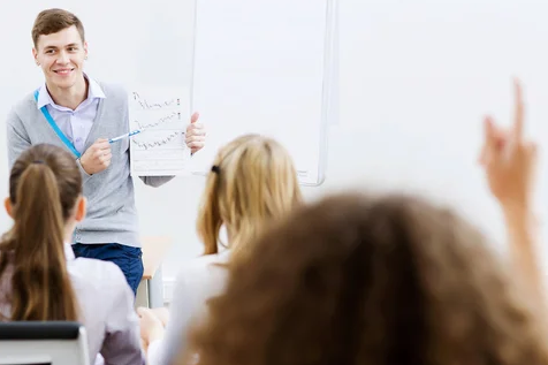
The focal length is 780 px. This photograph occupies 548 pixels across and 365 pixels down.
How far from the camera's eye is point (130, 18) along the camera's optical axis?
3.91 m

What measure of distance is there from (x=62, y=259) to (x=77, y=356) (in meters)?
0.35

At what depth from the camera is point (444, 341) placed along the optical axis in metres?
0.51

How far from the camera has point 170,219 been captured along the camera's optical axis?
404 cm

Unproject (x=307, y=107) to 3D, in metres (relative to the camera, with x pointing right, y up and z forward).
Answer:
(0.16, 0.35, 3.60)

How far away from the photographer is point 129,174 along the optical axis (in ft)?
9.85

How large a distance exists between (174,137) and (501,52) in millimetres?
1959

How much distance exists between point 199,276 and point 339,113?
7.75 feet

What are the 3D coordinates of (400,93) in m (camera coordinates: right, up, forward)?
(0.64, 0.45, 3.98)

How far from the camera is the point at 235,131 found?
360 centimetres

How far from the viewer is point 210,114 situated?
11.7 ft

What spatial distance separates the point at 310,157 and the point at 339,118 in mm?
512

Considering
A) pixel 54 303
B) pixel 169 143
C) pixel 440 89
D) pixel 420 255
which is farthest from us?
pixel 440 89

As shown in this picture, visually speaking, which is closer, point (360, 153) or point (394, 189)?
point (394, 189)

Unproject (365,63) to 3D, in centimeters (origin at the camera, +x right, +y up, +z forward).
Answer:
(46, 60, 394)

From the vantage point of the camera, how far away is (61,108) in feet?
9.89

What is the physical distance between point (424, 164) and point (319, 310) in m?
3.59

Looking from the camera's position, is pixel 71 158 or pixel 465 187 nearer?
pixel 71 158

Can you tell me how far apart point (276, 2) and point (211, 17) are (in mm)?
318

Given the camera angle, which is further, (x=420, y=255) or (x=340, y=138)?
(x=340, y=138)

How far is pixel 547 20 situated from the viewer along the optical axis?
3.98 m

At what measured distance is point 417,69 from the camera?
156 inches

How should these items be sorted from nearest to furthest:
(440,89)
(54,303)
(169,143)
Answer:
1. (54,303)
2. (169,143)
3. (440,89)
